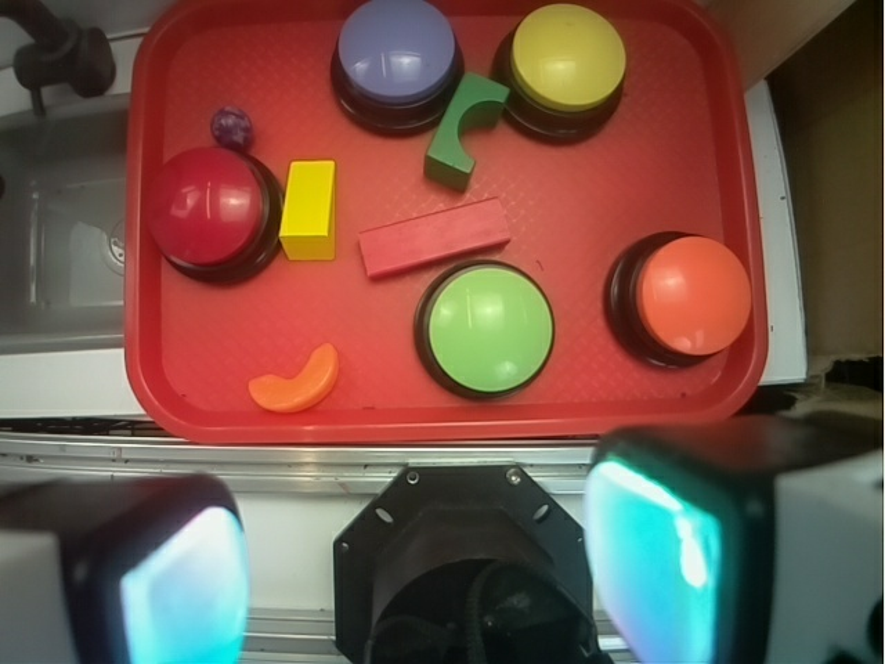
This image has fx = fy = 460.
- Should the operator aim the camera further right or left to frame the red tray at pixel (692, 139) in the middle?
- Right
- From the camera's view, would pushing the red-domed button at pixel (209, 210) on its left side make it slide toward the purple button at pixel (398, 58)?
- Yes
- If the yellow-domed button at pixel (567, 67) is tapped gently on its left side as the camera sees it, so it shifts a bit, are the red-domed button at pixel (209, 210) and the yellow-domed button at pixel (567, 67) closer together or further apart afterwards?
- Further apart
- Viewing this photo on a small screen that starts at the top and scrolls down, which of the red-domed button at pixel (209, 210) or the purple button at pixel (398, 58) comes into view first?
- The purple button
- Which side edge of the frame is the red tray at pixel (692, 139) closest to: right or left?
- Right
